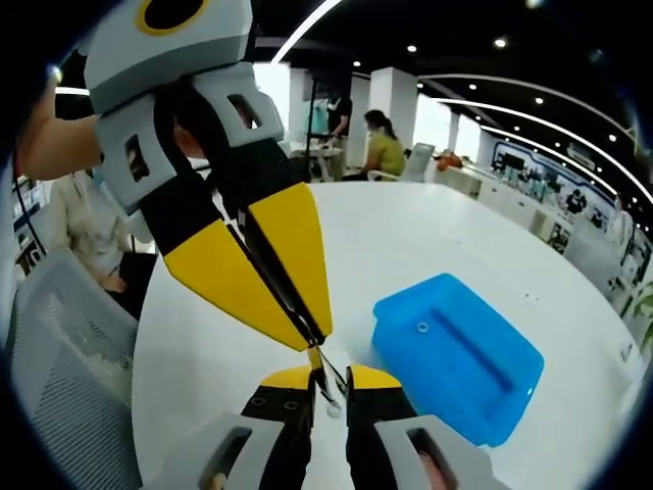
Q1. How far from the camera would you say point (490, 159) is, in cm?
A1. 395 centimetres

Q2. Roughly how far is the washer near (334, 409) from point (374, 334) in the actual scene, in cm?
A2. 8 centimetres

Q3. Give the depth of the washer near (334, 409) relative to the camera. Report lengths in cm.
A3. 15 centimetres

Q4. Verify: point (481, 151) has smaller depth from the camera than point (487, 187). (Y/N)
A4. N

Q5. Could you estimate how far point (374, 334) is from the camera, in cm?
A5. 20 centimetres

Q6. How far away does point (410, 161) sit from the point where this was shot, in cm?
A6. 155 centimetres

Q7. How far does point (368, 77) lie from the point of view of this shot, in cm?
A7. 309 centimetres

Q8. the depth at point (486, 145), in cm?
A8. 394 centimetres

